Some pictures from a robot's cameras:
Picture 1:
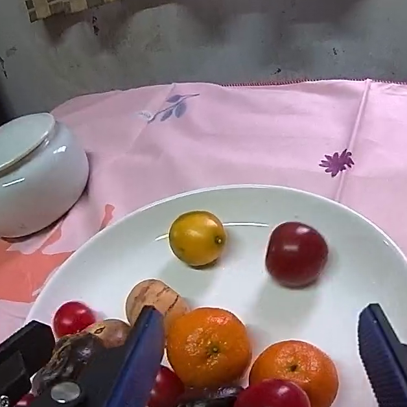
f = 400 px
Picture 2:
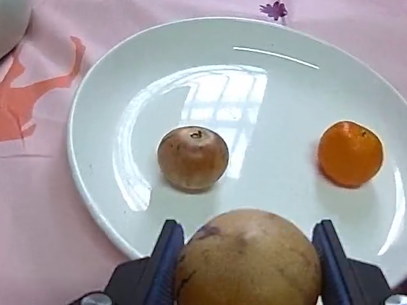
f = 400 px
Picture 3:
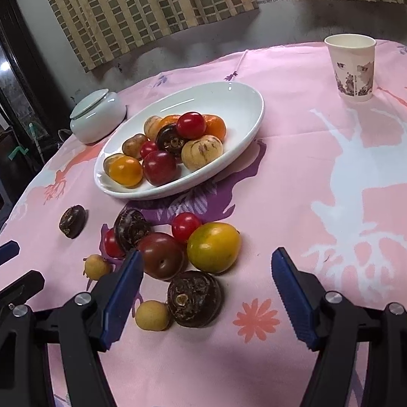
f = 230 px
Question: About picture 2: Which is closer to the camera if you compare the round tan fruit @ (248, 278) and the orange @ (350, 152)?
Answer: The round tan fruit.

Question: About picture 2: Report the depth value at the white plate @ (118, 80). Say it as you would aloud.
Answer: Twenty-seven centimetres.

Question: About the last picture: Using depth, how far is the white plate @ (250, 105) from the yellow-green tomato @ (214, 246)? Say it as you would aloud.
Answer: Twenty-one centimetres.

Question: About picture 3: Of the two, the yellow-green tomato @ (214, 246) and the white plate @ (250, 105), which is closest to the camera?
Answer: The yellow-green tomato.

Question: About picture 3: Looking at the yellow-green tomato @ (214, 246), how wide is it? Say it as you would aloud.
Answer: Four centimetres.

